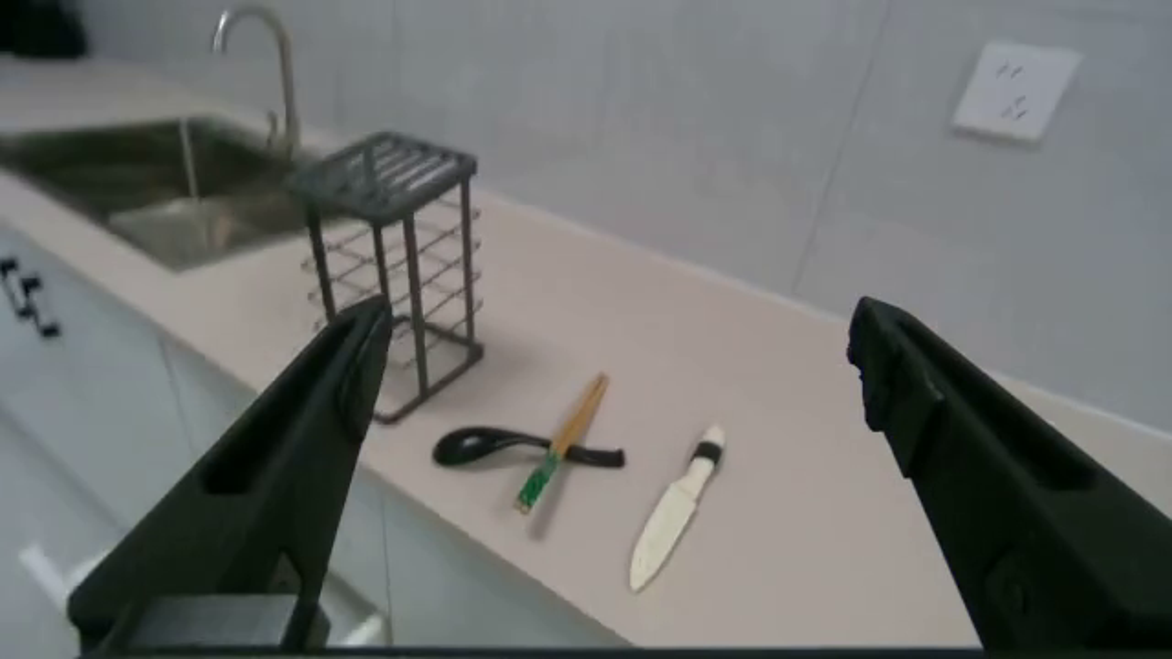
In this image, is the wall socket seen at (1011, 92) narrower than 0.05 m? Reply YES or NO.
NO
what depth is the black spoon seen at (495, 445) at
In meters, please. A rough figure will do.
Around 0.50 m
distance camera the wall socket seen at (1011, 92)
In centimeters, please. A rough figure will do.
Around 66 cm
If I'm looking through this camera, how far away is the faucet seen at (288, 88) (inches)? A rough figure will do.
Around 42 in
